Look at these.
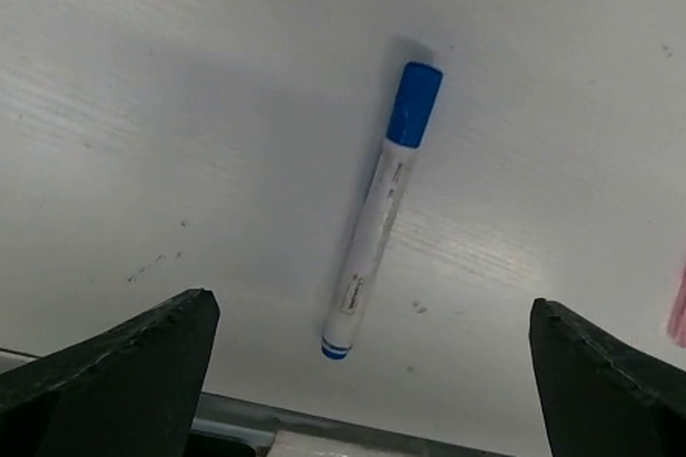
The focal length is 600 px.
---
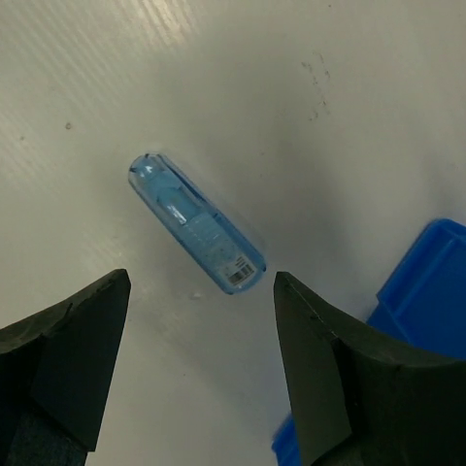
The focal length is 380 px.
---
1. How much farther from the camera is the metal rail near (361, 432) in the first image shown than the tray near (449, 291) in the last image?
15.3cm
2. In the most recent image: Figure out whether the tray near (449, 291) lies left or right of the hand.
right
